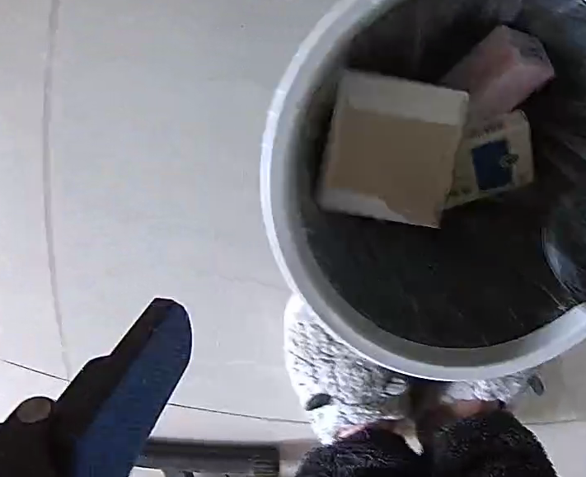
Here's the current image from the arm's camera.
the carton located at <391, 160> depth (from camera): 0.287 meters.
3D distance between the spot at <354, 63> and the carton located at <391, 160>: 0.061 meters.
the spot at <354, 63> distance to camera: 0.273 meters.
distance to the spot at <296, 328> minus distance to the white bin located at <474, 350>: 0.247 meters.
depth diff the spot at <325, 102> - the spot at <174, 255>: -0.303 meters.
